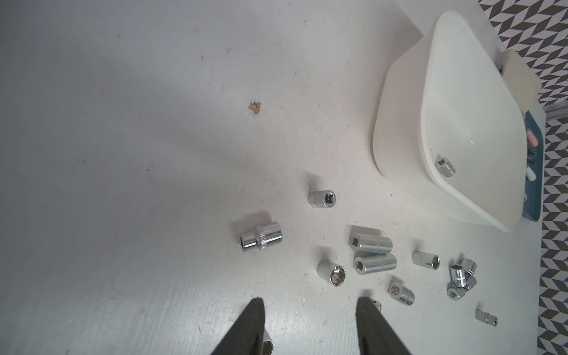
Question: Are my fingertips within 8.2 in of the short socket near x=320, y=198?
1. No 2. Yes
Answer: 2

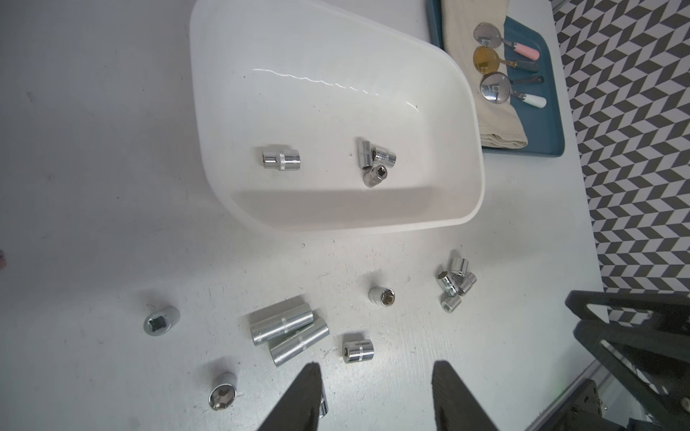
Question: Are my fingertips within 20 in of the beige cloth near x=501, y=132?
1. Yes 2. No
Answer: 1

